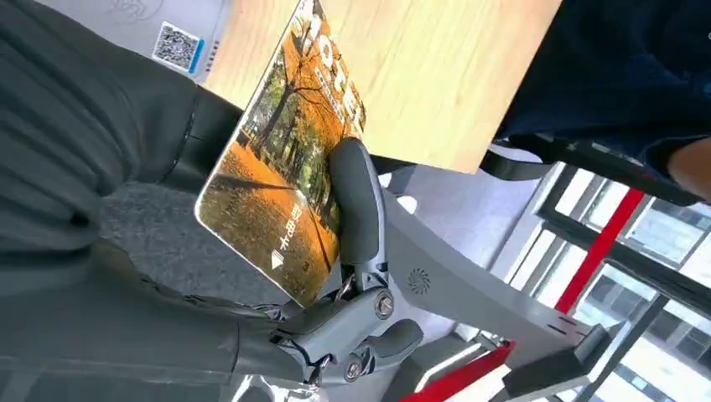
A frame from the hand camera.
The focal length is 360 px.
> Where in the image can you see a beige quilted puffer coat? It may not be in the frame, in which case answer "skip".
skip
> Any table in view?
yes
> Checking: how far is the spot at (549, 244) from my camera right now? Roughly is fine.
roughly 3.6 meters
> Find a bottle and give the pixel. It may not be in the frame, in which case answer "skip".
skip
